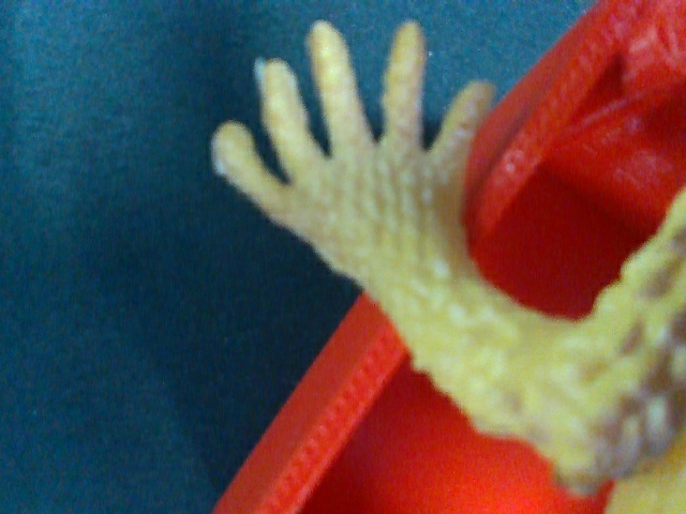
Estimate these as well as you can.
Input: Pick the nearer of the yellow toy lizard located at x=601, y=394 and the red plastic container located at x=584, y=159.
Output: The yellow toy lizard.
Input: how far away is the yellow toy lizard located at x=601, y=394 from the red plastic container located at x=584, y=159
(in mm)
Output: 86 mm.
